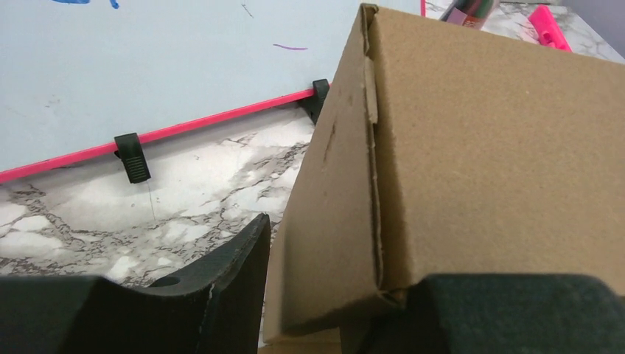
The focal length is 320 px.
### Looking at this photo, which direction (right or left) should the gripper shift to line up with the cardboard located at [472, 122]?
Right

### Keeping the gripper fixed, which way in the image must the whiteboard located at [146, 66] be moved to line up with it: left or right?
Right

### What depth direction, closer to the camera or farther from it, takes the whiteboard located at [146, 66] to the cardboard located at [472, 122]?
Closer

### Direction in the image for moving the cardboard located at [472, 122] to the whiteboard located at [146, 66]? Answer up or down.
Up

